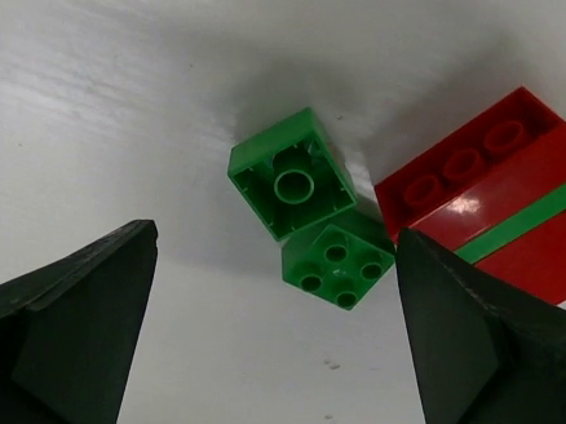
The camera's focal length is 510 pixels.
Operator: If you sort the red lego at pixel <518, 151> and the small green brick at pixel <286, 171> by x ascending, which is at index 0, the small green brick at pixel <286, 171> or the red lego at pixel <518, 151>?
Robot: the small green brick
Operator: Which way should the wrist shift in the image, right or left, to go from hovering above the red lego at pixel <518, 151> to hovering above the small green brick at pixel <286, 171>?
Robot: left
